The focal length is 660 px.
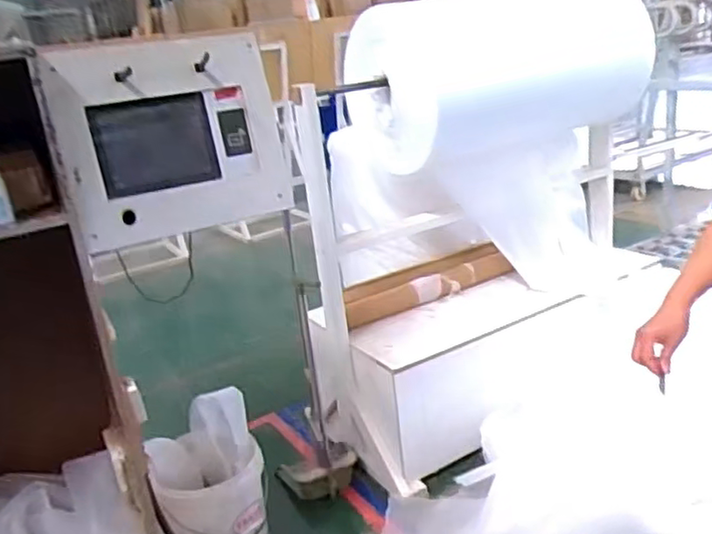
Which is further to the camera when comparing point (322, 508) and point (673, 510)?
point (322, 508)

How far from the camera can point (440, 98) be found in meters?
2.129

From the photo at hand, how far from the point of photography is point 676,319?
1112 millimetres

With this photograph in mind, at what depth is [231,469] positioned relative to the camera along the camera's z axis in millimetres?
2028

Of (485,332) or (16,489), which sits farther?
(485,332)

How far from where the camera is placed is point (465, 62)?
220.3cm

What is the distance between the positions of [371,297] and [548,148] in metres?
0.886

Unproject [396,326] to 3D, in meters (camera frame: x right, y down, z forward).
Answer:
(0.152, 0.223, 2.441)

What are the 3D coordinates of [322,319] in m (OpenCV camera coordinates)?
(-0.113, 0.178, 2.202)

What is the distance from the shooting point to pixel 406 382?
2.128m

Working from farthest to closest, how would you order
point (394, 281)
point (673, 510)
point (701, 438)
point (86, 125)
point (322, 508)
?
1. point (394, 281)
2. point (322, 508)
3. point (701, 438)
4. point (673, 510)
5. point (86, 125)

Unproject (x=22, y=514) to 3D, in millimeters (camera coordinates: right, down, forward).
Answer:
(-800, 593, 1571)

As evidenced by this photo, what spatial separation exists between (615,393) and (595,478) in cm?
33.4

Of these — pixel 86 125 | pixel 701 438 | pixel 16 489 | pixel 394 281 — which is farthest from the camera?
pixel 394 281

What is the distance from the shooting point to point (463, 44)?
2196mm

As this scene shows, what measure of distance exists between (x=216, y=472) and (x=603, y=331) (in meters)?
1.369

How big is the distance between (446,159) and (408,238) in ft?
2.502

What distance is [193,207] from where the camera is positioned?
1441 millimetres

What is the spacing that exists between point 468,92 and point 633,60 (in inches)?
30.89

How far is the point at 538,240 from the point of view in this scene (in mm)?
2561

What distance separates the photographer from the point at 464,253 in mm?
2677

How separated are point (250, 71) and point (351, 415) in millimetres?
1297

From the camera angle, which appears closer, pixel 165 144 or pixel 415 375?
pixel 165 144
